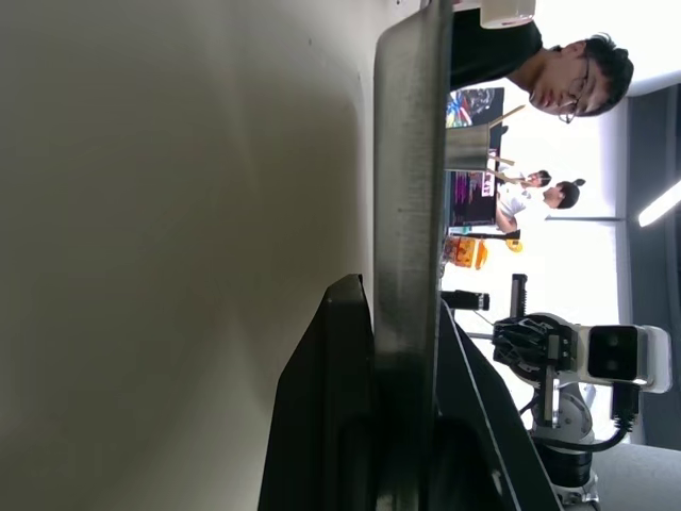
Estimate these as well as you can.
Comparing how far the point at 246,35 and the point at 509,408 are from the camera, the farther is the point at 246,35.
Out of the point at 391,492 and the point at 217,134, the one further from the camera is the point at 217,134.
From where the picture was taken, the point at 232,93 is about 105 millimeters away.
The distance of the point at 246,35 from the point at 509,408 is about 106 millimeters.
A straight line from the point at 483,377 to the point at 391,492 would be 23 millimeters long.
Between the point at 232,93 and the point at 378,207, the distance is 64 millimeters.
